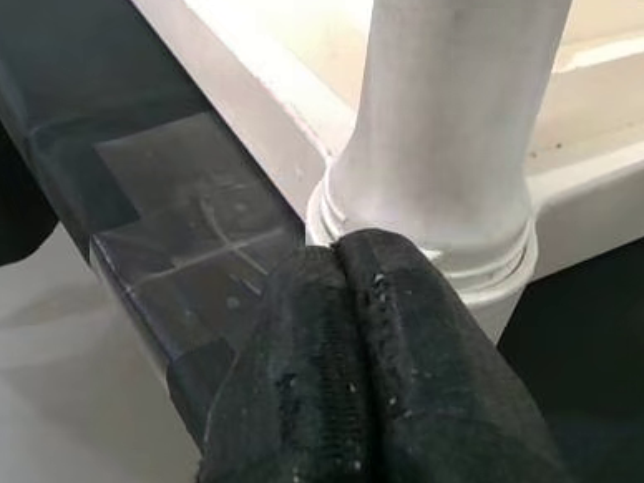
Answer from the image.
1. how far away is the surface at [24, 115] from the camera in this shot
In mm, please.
259 mm.
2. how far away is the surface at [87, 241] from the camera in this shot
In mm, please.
217 mm.
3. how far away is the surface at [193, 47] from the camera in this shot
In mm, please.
274 mm.
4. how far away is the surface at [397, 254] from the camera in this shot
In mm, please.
80 mm.
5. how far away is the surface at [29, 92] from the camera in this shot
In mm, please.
270 mm.
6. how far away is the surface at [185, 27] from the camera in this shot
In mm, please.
277 mm.
